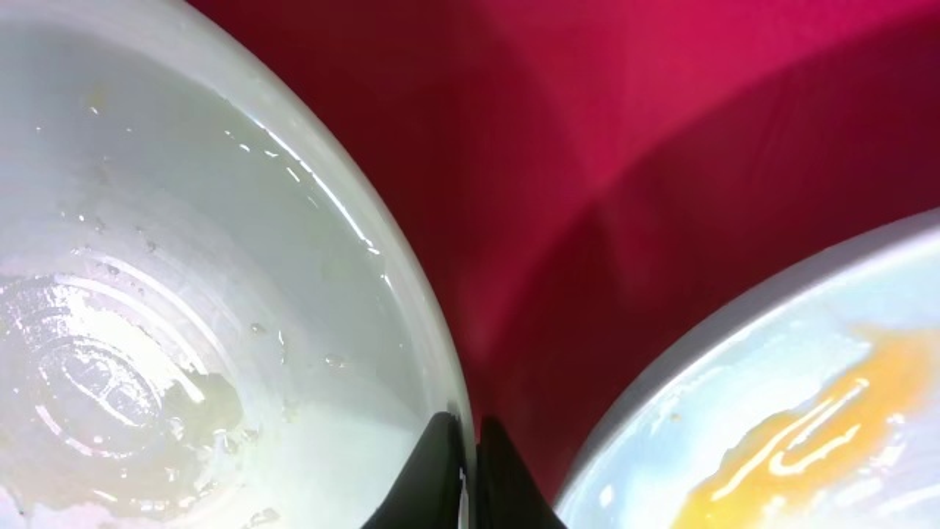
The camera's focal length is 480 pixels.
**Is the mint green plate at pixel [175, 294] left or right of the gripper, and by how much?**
Probably 6.1 cm left.

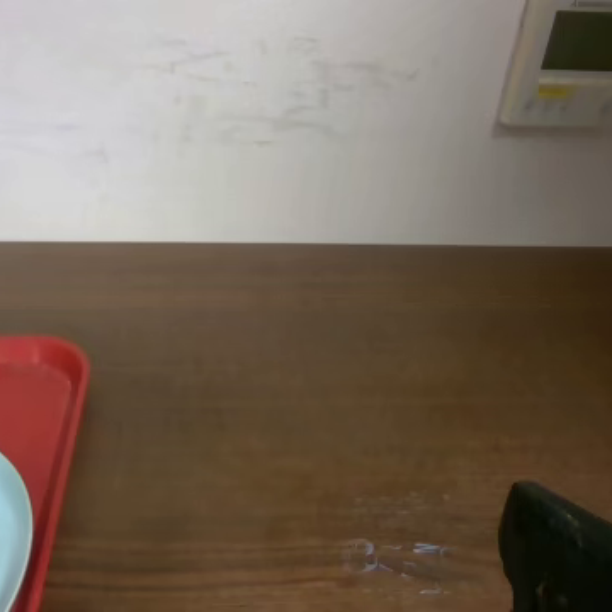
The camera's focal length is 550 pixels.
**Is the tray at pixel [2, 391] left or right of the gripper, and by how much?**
Probably 16.2 cm left.

